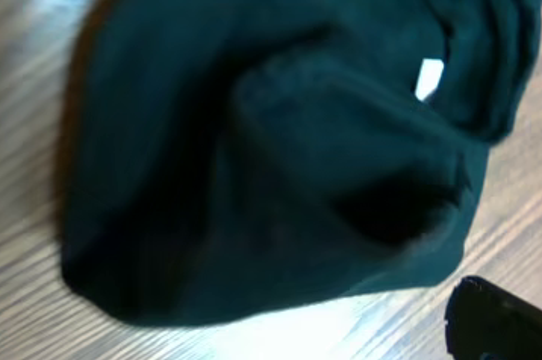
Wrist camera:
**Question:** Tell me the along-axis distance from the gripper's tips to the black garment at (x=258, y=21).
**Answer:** about 133 millimetres

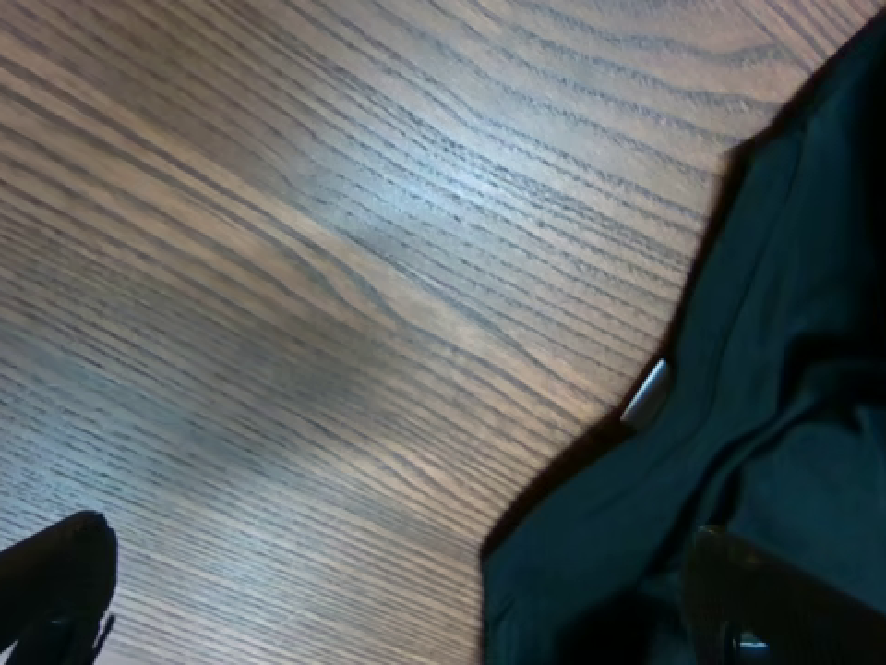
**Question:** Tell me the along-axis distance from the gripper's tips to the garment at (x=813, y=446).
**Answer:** about 117 millimetres

